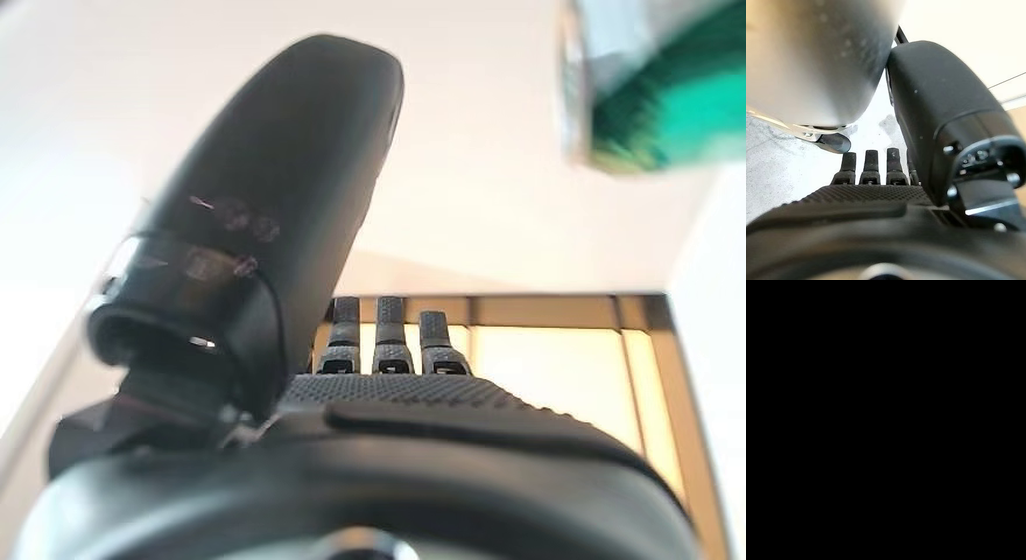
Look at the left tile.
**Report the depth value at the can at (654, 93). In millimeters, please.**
92 millimeters

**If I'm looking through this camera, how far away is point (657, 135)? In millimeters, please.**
98 millimeters

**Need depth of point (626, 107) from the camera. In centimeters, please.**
9.7 centimeters

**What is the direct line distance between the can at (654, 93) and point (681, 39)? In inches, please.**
0.5 inches

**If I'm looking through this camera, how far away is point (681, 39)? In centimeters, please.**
8.5 centimeters

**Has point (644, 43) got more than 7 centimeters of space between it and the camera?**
yes

